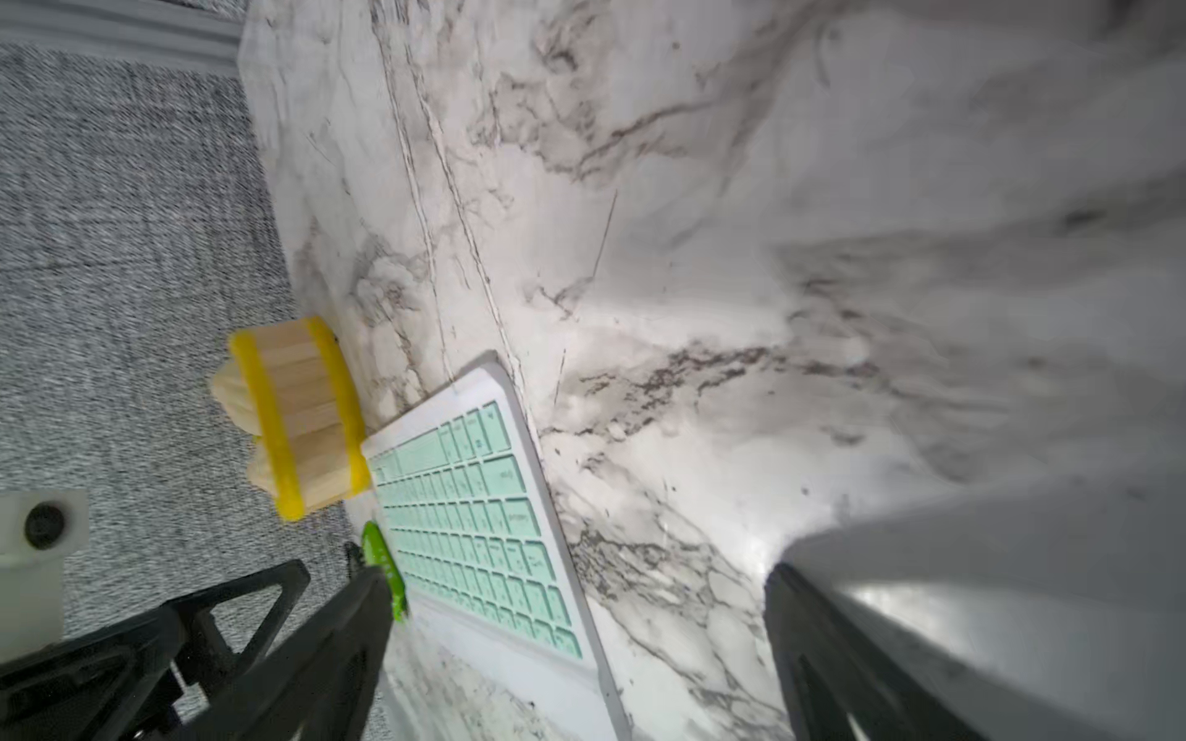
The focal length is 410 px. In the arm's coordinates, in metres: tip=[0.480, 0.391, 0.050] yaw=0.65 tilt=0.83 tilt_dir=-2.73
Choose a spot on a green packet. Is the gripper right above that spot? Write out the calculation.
Green packet: at (372, 533)
Spot straight below the gripper: (676, 525)
Error right in the picture ≈ -0.327 m
Error up in the picture ≈ -0.185 m
Picture right, in the arm's axes = (cos(yaw), sin(yaw)) = (cos(0.65), sin(0.65)) = (0.796, 0.605)
Picture up, in the arm's axes = (-sin(yaw), cos(yaw)) = (-0.605, 0.796)
Move = error right × picture right + error up × picture up = -0.327 × (0.796, 0.605) + (-0.185) × (-0.605, 0.796) = (-0.148, -0.345) m
Target = tip + move = (0.480, 0.391) + (-0.148, -0.345) = (0.332, 0.046) m
Distance to move = √((-0.148)² + (-0.345)²) = 0.375 m
Lined up (within 0.02 m)? 0.375 ≥ 0.02, so no
